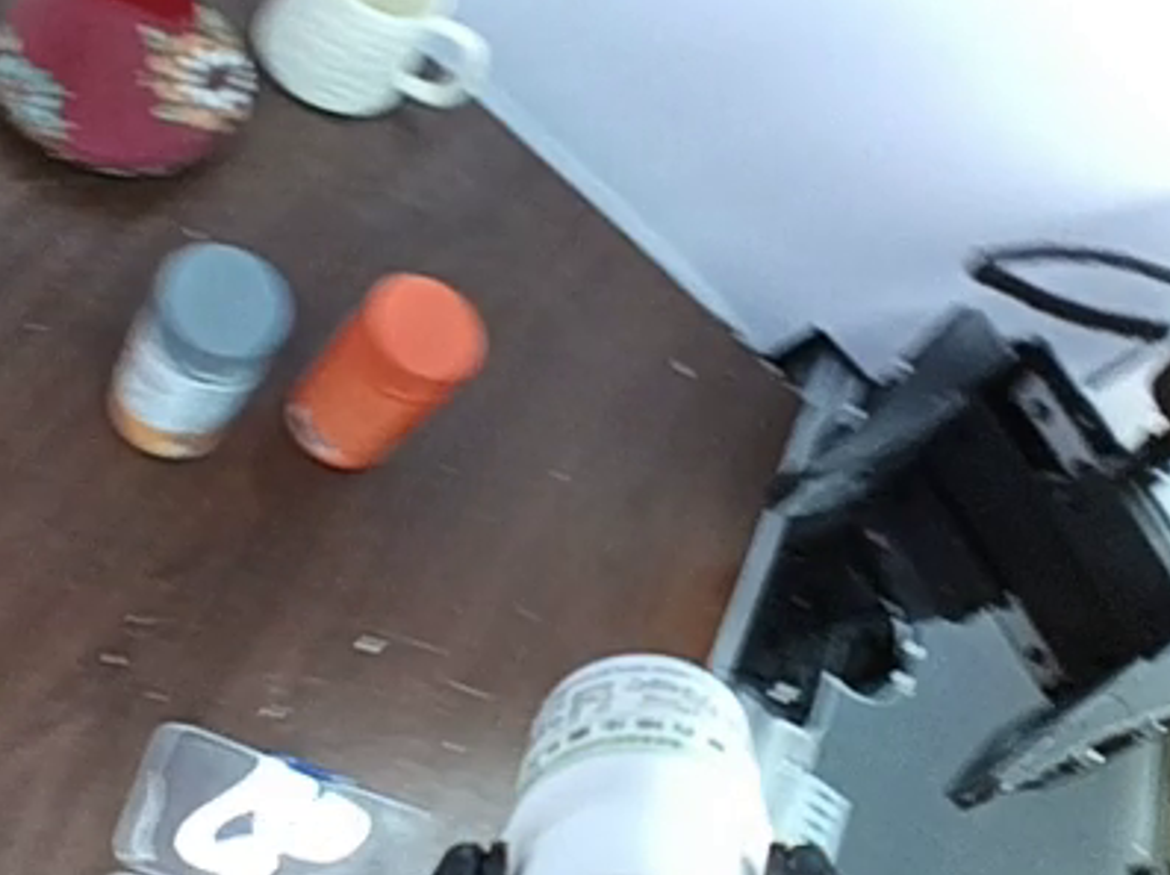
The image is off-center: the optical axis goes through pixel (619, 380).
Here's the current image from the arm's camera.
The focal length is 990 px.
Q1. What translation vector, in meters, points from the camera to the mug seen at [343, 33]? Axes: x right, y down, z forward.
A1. (-0.163, -0.202, 0.541)

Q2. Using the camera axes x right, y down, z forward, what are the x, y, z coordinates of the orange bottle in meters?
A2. (-0.092, -0.013, 0.417)

